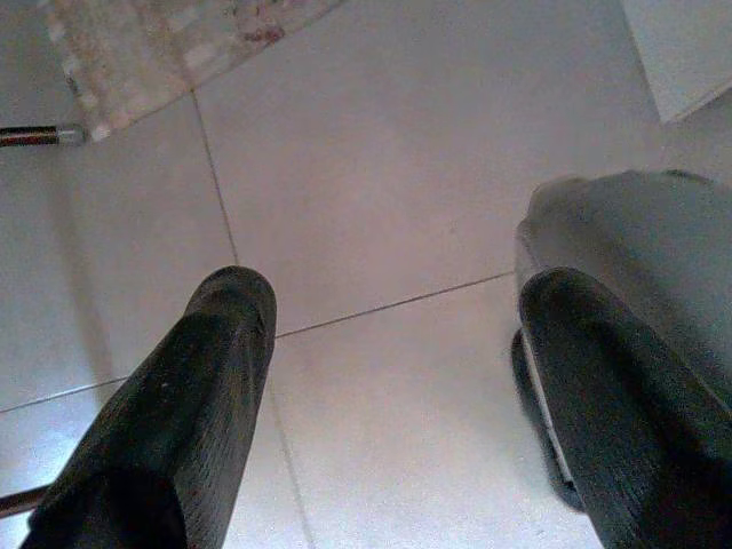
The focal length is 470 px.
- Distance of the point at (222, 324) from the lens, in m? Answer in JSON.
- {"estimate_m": 0.074}
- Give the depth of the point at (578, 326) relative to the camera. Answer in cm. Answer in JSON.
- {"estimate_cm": 7.8}
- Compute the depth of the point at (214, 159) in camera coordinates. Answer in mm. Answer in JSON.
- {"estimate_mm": 566}
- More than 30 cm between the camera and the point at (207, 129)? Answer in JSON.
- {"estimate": true}
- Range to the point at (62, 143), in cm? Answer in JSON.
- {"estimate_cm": 59.5}
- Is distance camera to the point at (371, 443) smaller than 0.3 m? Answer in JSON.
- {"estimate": false}
